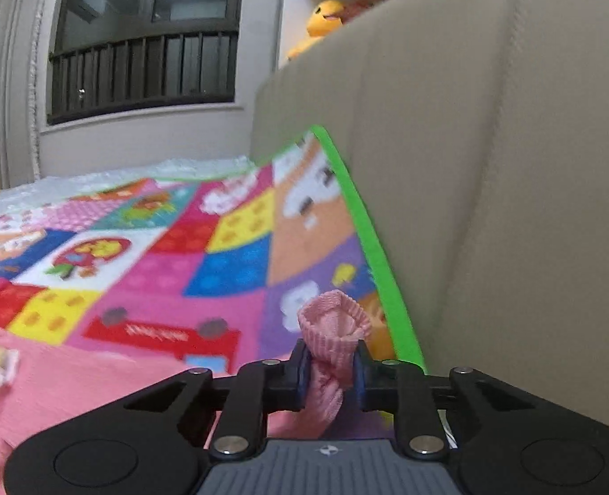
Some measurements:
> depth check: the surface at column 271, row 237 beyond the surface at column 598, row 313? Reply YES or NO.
YES.
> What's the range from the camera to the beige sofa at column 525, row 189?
12.8 centimeters.
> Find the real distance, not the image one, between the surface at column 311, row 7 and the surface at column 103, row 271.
129.9 centimeters.
